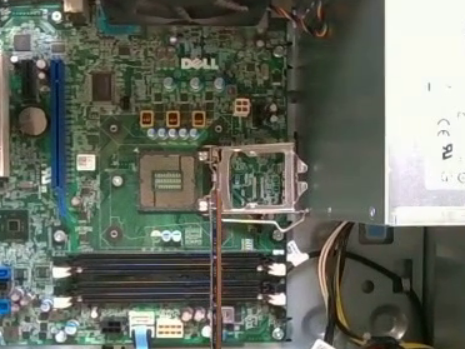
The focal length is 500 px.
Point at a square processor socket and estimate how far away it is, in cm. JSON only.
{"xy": [169, 185], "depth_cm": 35.3}
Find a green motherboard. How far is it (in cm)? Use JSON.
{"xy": [119, 109], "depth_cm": 35.0}
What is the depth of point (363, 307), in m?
0.372
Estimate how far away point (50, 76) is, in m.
0.342
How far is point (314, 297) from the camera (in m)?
0.370
